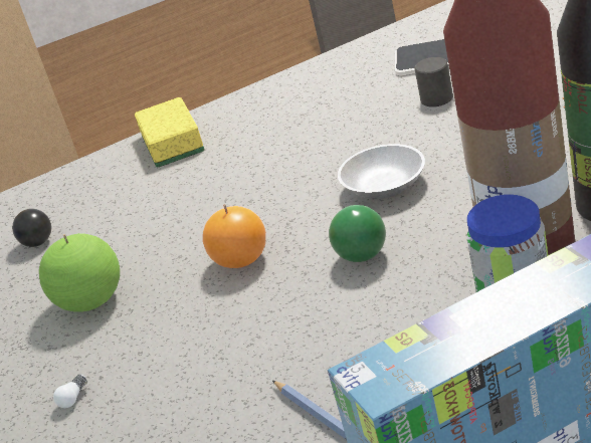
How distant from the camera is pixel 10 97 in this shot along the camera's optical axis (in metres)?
2.563

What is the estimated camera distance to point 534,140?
96.8cm

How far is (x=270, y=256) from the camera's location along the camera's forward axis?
3.816 feet

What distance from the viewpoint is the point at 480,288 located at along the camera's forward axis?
985 millimetres

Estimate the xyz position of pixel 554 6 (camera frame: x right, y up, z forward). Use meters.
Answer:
(0.336, 0.280, 1.494)

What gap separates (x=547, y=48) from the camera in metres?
0.939

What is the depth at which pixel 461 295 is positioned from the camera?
3.416 ft

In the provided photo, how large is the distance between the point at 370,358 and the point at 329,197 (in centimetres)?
54.8

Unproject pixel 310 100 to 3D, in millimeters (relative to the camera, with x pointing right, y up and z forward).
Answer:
(18, 150, 1428)

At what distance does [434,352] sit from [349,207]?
42.9 cm

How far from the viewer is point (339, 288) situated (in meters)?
1.092

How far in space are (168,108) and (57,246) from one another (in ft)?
1.119

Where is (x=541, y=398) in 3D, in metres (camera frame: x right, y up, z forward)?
(0.151, -0.109, 0.706)

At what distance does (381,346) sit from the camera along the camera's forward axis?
70.2 centimetres

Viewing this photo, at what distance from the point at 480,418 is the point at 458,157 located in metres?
0.585

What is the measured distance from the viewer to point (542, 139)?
0.971 m
